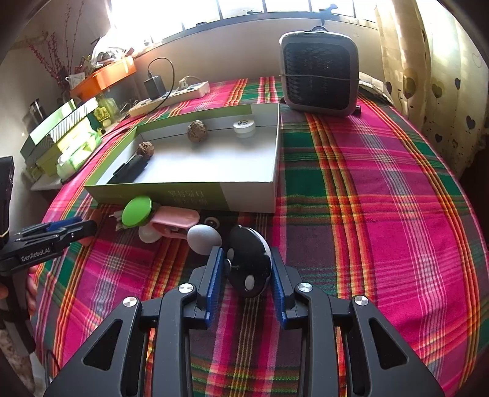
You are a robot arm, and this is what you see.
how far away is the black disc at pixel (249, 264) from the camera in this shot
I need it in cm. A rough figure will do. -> About 10 centimetres
